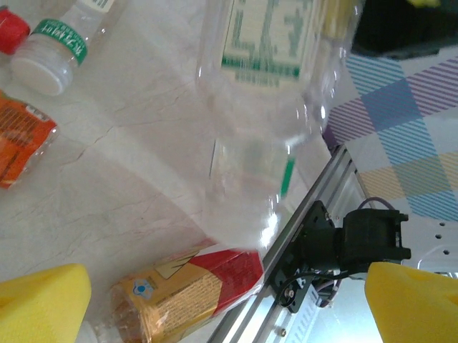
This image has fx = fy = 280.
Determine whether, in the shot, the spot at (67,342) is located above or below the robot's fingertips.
below

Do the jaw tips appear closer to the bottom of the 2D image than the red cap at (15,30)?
yes

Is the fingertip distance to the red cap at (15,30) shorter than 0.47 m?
yes

